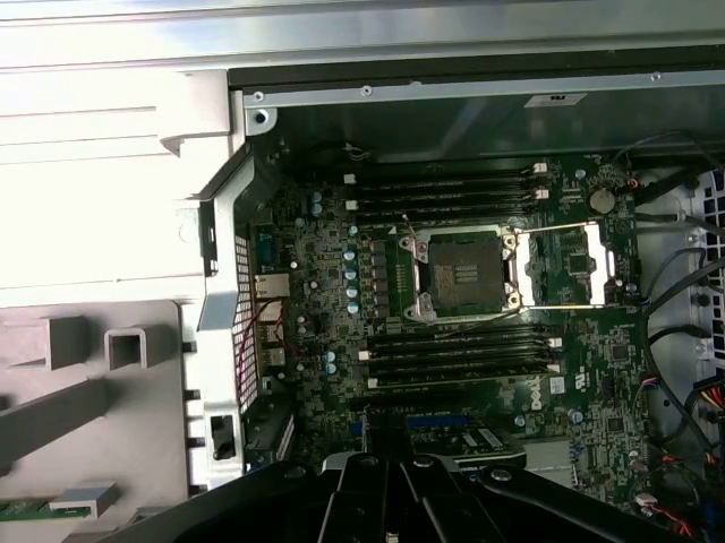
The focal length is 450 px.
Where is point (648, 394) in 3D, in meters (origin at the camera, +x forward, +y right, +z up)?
(0.368, 0.239, -0.095)

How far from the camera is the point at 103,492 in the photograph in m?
0.35

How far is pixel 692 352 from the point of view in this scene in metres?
0.38

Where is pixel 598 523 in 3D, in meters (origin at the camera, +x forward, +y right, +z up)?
(0.083, 0.045, -0.046)

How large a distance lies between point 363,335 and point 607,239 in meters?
0.21

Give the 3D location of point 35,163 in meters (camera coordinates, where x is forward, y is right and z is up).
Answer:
(0.368, -0.269, 0.097)

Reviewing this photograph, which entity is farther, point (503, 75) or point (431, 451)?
point (431, 451)

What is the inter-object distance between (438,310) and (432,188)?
0.10 meters

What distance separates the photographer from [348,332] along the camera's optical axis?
0.35m

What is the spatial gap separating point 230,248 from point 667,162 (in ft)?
1.21

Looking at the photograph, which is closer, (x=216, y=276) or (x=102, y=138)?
(x=216, y=276)

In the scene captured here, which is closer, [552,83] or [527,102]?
[552,83]

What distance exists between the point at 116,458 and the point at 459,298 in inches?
12.11

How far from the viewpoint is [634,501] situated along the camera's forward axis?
360 mm

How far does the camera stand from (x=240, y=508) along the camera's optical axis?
0.09m

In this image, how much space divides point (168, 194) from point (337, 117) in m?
0.20

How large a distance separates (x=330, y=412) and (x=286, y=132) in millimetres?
214

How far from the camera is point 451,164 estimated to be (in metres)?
0.36

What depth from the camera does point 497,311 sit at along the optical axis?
0.36 m

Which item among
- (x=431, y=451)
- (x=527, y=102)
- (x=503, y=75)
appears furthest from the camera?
(x=431, y=451)

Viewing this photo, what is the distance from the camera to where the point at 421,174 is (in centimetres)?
35.6

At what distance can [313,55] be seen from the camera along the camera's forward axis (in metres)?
0.37

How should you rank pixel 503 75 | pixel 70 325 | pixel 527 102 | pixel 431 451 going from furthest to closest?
pixel 70 325
pixel 431 451
pixel 527 102
pixel 503 75
